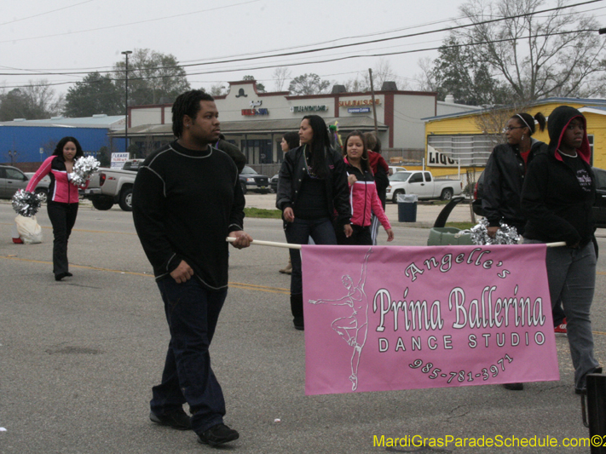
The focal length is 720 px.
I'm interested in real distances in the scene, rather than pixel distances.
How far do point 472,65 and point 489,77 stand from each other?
4642 millimetres

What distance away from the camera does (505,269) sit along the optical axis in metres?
4.73

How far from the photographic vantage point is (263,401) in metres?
4.88

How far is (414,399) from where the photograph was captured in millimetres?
4941

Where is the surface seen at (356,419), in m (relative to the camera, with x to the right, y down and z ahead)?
(0.33, 1.20, 4.52)

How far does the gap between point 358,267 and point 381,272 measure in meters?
0.15

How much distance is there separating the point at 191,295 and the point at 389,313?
4.02 ft

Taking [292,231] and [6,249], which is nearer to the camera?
[292,231]

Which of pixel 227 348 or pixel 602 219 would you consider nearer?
pixel 227 348

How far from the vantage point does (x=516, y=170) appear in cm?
607

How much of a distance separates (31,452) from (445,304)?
257 centimetres

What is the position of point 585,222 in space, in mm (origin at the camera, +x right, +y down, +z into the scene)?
(1907, -29, 4897)

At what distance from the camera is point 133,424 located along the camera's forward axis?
444 centimetres

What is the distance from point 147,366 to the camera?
5.72 meters

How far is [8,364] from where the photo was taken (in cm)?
577

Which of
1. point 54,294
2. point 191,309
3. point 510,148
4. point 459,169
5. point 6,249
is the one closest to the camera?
point 191,309

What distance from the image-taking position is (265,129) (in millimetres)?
56689

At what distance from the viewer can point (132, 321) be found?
291 inches

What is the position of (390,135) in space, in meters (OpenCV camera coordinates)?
(6.56, -6.87, 54.12)

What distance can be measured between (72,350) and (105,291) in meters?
2.89

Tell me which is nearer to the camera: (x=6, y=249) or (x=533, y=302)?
(x=533, y=302)

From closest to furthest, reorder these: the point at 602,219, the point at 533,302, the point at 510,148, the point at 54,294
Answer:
the point at 533,302 < the point at 510,148 < the point at 54,294 < the point at 602,219

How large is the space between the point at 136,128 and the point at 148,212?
6428 cm
